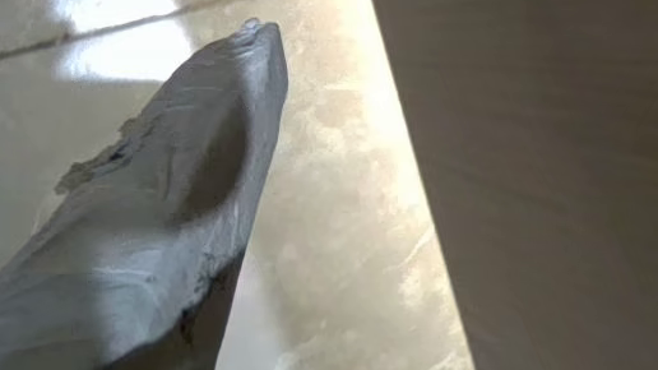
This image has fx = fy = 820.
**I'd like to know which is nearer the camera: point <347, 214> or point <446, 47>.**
Point <446, 47> is closer.

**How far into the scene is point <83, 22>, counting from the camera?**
It's roughly 549 mm from the lens.

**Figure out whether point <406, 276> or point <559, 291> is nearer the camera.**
The closer one is point <559, 291>.

